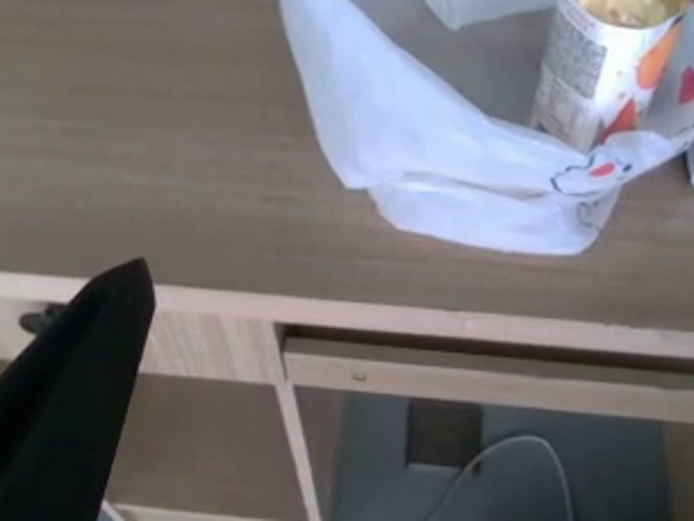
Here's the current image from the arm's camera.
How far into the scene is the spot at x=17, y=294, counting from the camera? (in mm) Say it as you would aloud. four hundred seventy-four millimetres
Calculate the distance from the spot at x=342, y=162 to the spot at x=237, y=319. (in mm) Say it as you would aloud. one hundred thirty-three millimetres
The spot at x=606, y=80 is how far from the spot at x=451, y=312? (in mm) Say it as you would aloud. one hundred fifty-six millimetres
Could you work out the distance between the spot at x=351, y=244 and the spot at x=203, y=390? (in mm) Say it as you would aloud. six hundred forty-seven millimetres
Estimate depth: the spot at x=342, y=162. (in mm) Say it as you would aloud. four hundred thirty-two millimetres
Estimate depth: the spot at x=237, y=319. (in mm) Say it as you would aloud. four hundred ninety-seven millimetres
